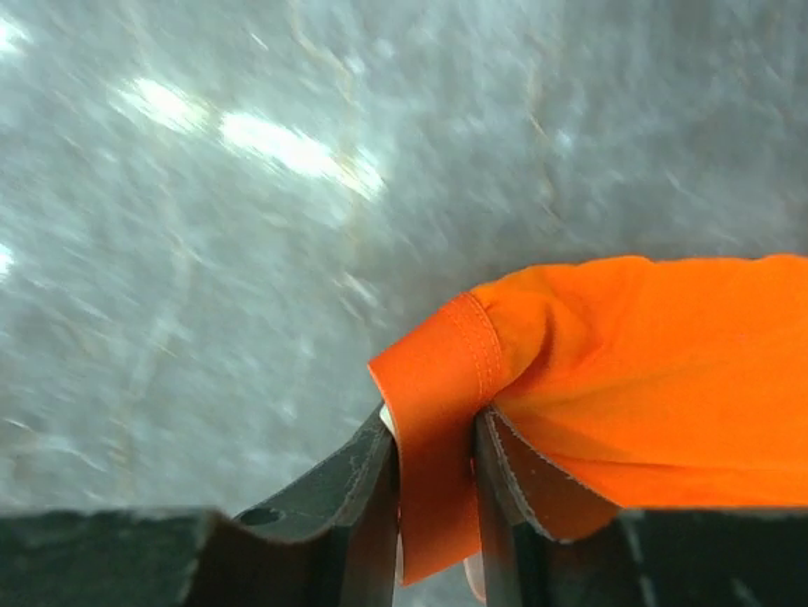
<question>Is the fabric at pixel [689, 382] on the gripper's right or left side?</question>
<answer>right</answer>
